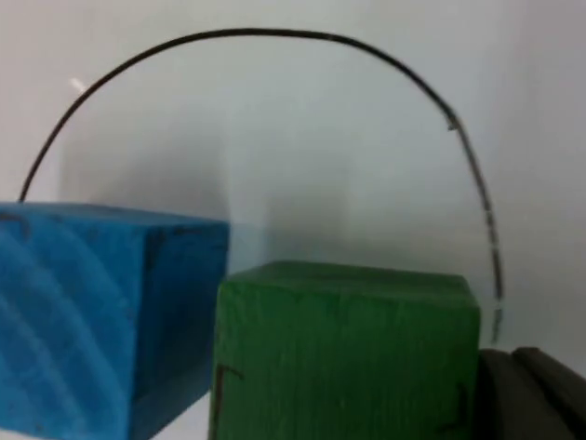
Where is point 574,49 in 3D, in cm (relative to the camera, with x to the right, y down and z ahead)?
(7.1, -4.3, 14.6)

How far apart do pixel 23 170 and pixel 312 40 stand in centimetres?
10.2

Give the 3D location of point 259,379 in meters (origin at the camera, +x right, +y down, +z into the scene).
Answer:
(-0.006, 0.031, 0.110)

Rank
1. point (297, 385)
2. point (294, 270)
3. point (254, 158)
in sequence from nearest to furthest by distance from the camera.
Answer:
point (297, 385)
point (294, 270)
point (254, 158)

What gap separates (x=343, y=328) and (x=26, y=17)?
151 millimetres

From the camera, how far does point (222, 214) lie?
0.552 feet

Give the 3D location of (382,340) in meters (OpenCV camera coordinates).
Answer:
(0.017, 0.023, 0.106)

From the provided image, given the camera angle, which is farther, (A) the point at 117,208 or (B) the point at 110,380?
(A) the point at 117,208

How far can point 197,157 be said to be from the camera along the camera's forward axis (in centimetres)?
17.0

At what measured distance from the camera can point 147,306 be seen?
0.122 meters

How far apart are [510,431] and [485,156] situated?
8.3cm

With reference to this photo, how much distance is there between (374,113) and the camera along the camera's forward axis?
158 millimetres

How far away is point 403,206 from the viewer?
0.155 meters

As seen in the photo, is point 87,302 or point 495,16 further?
point 495,16

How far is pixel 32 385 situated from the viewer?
0.408ft

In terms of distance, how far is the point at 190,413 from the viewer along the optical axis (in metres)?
0.167

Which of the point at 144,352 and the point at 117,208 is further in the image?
the point at 117,208

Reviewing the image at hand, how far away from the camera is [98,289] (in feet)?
0.389

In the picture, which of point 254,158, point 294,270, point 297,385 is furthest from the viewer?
point 254,158

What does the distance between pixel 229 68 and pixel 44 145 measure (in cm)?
6.6

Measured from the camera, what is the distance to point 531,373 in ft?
0.341

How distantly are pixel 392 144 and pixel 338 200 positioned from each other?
21mm

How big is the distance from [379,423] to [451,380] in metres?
0.016
